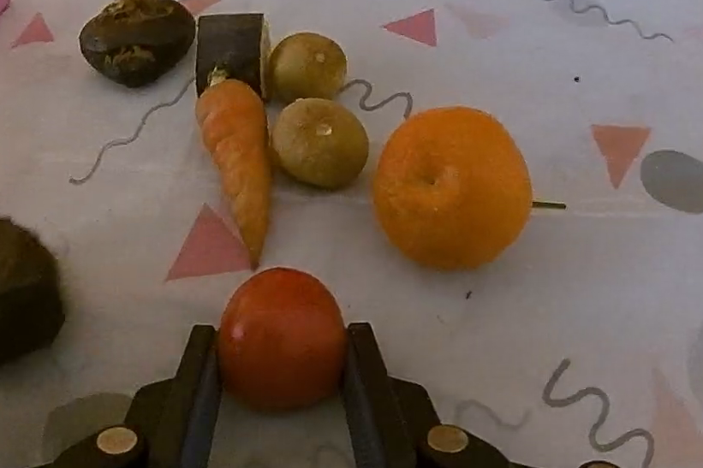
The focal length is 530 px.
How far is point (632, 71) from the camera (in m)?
0.170
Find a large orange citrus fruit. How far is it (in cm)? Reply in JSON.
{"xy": [450, 183], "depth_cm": 11.6}
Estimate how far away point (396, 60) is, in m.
0.191
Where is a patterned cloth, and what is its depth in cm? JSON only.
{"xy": [640, 36], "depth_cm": 18.2}
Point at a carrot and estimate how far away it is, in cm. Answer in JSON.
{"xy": [231, 117], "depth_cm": 15.4}
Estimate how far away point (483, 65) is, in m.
0.183
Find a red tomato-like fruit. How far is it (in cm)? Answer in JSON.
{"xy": [283, 341], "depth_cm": 10.5}
